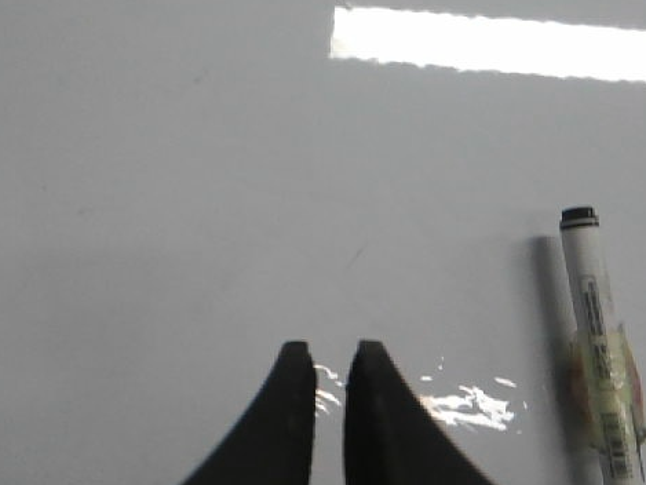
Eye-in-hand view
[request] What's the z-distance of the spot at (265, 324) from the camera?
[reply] 28.4 centimeters
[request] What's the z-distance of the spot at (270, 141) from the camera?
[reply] 29.7 centimeters
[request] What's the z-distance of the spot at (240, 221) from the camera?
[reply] 29.0 centimeters
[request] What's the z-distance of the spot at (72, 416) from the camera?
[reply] 27.1 centimeters
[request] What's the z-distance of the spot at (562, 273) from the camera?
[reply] 30.2 centimeters
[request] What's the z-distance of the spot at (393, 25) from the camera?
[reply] 31.3 centimeters
